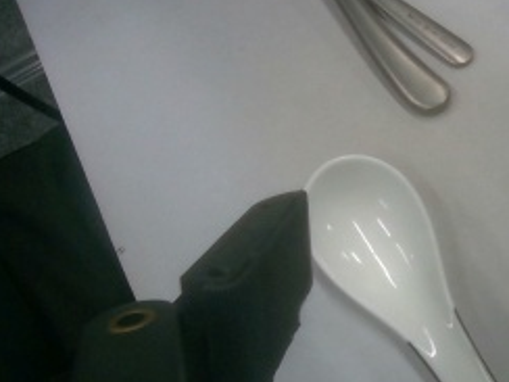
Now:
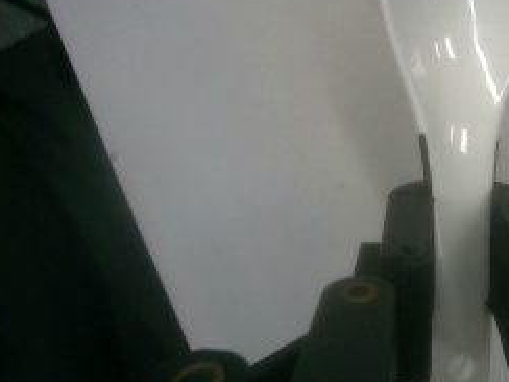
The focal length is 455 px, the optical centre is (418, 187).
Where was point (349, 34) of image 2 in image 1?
[354, 122]
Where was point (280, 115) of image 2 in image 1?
hidden
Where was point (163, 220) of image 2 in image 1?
hidden
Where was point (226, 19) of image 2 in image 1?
[236, 116]
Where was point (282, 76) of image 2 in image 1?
[292, 163]
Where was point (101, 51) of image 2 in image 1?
[111, 150]
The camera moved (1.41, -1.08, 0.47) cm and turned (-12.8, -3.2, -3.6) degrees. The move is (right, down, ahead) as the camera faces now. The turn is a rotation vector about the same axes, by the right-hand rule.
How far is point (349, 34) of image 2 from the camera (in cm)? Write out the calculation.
In image 1: (354, 122)
Lens distortion: small
Without the rotation = (354, 122) rotated by (12.8, 3.2, 3.6) degrees = (384, 10)
Shift in x = 384 - 349 = 35 px
Pixels from centre = 384 - 418 = -34 px
Depth = (focal length × move right - pixels from centre × move ahead) / shift = (455 × 1.41 - (-34) × 0.47) / 35 = (641.55 - (-15.98)) / 35 = 657.53 / 35 = 18.8 cm
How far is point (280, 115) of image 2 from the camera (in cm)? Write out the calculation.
In image 1: hidden, so can't triangulate
Estimated depth ≈ 17.7 cm
